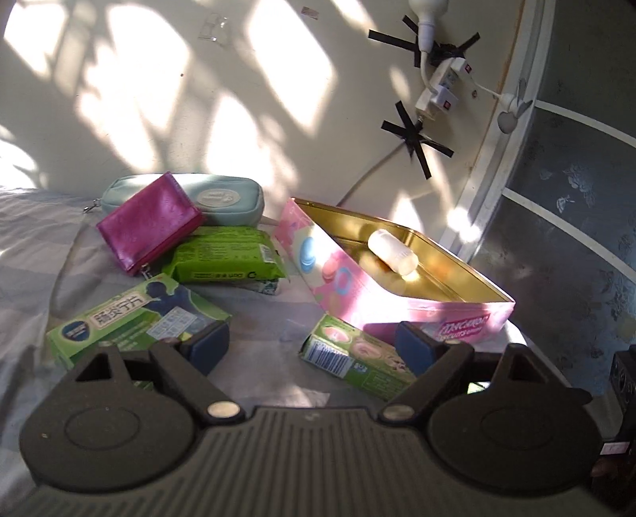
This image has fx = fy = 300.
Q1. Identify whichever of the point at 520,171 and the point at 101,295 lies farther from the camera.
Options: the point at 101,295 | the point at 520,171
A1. the point at 520,171

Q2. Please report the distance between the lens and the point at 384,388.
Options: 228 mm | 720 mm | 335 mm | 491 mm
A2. 228 mm

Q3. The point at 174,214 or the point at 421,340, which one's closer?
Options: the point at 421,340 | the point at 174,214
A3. the point at 421,340

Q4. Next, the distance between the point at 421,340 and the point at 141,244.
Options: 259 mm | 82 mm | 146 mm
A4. 259 mm

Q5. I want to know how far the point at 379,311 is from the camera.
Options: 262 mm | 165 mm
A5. 262 mm

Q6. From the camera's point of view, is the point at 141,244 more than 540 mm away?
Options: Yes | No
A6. No

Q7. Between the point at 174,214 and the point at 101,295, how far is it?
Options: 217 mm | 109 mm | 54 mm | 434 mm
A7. 109 mm

